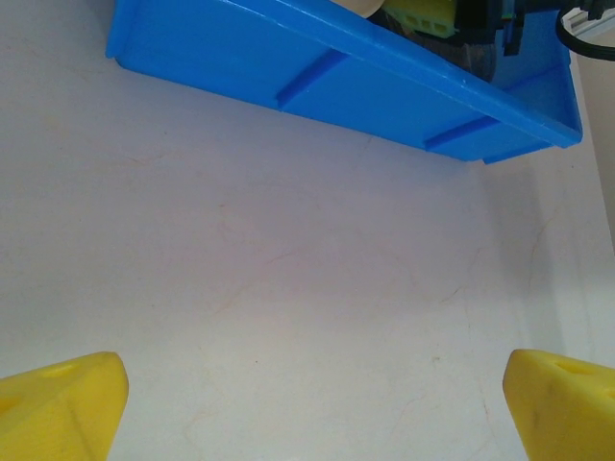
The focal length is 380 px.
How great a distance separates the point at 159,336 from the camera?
18.4 centimetres

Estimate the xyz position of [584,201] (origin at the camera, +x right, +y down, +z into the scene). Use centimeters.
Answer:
(42.1, -4.4, 56.8)

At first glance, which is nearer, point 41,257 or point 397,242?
point 41,257

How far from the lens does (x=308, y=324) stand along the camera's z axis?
0.236 metres

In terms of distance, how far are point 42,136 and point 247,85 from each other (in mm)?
106

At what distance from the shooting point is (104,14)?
7.70 inches

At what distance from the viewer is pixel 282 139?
250mm

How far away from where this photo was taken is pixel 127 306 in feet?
0.584

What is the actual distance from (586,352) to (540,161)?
0.827ft

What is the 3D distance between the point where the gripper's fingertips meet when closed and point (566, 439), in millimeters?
53

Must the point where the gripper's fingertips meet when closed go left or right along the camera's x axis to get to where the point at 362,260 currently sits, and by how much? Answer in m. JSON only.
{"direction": "right", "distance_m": 0.038}

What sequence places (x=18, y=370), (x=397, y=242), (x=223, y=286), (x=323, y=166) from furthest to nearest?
(x=397, y=242) → (x=323, y=166) → (x=223, y=286) → (x=18, y=370)

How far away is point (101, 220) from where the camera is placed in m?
0.178

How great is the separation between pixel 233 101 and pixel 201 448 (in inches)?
7.65

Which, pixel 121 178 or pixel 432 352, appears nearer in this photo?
pixel 121 178

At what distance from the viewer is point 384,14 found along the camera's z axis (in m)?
0.290

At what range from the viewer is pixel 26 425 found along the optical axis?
6.4cm

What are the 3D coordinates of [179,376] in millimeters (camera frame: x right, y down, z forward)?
(-64, 73, 186)

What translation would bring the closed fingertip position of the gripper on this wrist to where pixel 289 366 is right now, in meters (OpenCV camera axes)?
(-0.012, 0.046, 0.130)

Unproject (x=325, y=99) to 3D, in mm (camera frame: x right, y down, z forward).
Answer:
(11, -81, 235)

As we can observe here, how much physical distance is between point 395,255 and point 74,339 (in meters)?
0.215

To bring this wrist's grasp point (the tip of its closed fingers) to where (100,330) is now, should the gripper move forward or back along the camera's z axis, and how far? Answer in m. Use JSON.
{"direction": "forward", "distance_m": 0.076}

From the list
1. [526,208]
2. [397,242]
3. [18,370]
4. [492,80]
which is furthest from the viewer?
[526,208]

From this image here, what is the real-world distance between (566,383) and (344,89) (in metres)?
0.189

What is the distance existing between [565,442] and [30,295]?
187 mm

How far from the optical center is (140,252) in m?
0.186

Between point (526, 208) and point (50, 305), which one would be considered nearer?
point (50, 305)
